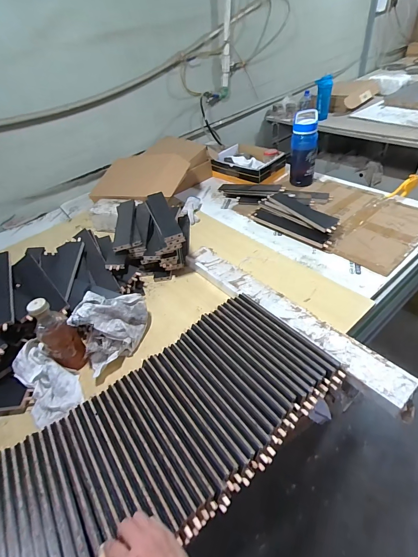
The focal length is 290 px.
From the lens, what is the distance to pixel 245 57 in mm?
1751

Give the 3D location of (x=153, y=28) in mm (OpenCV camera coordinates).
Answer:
(-281, -1270, 1455)

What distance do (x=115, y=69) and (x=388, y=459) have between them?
7.238ft

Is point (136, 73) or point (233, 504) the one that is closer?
point (233, 504)

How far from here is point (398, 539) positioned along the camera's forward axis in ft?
3.599

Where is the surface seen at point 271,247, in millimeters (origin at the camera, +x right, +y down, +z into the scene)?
(213, -106, 999)

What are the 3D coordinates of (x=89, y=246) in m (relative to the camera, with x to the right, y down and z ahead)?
(-0.358, -0.098, 0.881)

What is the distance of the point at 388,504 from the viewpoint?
1.155 m

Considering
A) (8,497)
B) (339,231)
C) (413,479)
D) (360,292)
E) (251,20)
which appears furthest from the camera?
(251,20)

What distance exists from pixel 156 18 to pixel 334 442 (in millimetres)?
2200

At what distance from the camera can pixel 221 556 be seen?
1.131 metres

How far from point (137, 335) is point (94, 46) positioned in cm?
148.1

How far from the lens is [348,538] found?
3.573 ft

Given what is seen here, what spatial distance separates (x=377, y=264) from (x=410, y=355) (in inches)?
44.07

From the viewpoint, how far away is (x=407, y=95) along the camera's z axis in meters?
1.889

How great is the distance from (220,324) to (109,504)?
1.304 feet

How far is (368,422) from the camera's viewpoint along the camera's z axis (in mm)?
1338

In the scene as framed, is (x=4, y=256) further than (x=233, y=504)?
No

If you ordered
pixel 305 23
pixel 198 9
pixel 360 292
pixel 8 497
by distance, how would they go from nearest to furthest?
1. pixel 8 497
2. pixel 360 292
3. pixel 198 9
4. pixel 305 23

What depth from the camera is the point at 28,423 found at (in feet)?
2.110

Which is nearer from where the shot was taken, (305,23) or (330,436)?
(330,436)

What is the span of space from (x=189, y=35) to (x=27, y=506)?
1.954m

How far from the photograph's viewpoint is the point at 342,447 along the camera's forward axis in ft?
4.298
